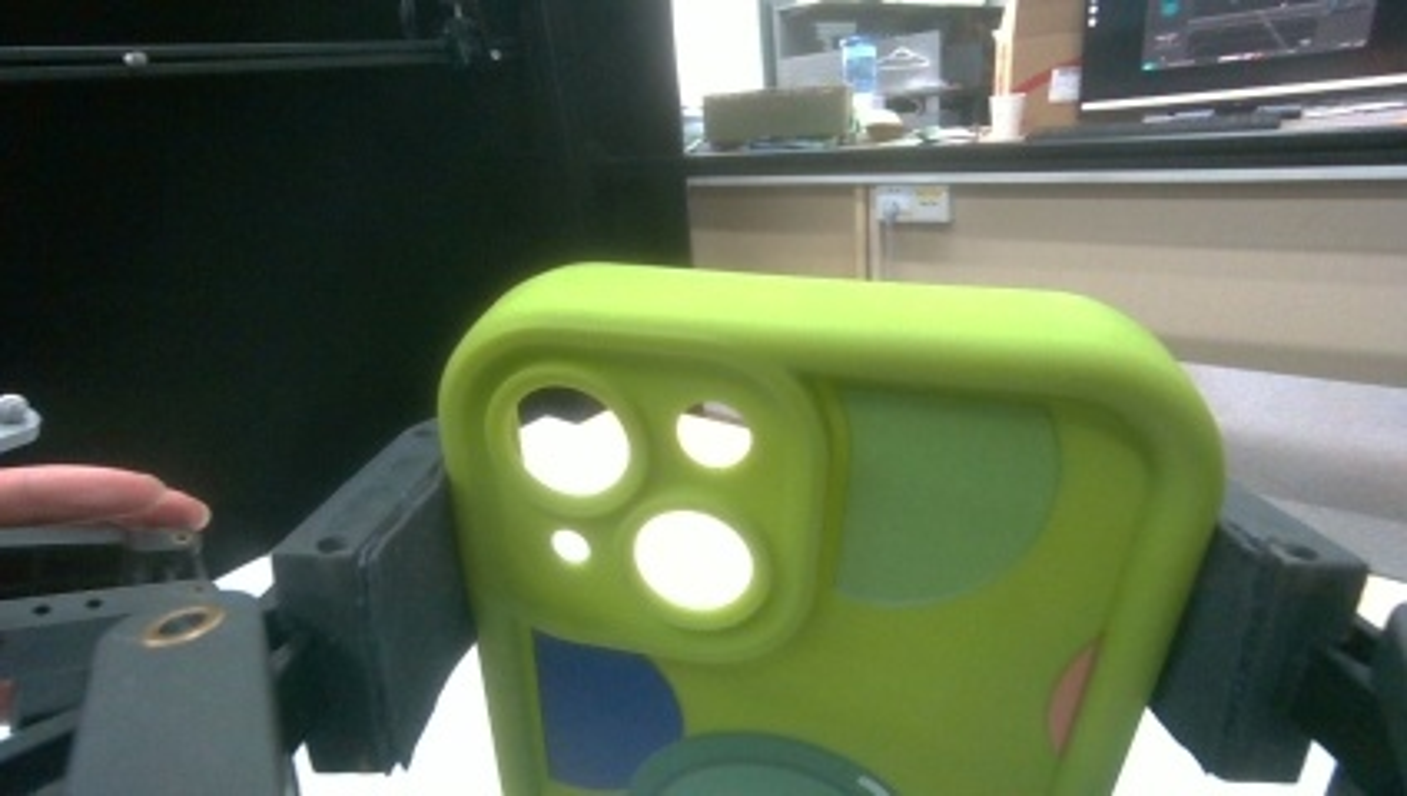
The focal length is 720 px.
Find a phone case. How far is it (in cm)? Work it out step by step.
Pixel: (837, 595)
Endpoints: (459, 530), (1209, 530)
Span in the image = 1209 − 459 = 750 px
True span ≈ 8.0 cm
Distance from the camera = focal length × true span ÷ span in the image = 720 × 8.0 ÷ 750 = 7.7 cm
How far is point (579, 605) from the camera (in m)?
0.085
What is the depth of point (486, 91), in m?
1.422
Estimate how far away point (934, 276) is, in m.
1.680
